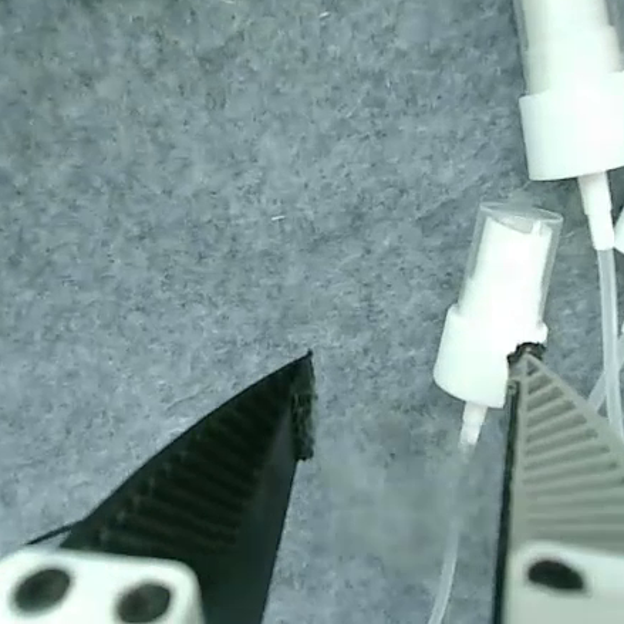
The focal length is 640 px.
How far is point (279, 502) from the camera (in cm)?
11.2
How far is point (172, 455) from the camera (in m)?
0.10
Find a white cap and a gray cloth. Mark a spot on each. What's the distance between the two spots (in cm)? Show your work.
White cap: at (495, 317), depth: about 13.6 cm
Gray cloth: at (176, 165), depth: about 15.1 cm
Offset in the image plane: about 7.9 cm
Depth offset = 15.1 - 13.6 = 1.5 cm
Distance = sqrt(offset in the image plane^2 + depth offset^2) = sqrt(7.9^2 + 1.5^2) = 8.0 cm
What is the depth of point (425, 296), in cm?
15.5
